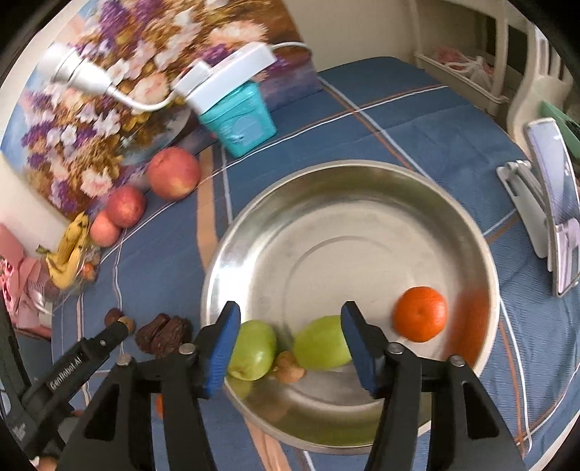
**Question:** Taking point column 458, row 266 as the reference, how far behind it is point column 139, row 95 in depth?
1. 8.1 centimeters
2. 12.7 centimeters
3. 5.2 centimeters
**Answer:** 1. 8.1 centimeters

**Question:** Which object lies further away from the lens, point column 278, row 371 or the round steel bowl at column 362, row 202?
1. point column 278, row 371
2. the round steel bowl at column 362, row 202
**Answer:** 2. the round steel bowl at column 362, row 202

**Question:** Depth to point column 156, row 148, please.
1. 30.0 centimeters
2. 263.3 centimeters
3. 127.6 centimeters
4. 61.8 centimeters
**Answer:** 1. 30.0 centimeters

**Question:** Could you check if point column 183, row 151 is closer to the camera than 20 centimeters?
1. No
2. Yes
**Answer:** 1. No

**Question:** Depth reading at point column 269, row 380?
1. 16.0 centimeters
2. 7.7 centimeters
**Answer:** 1. 16.0 centimeters

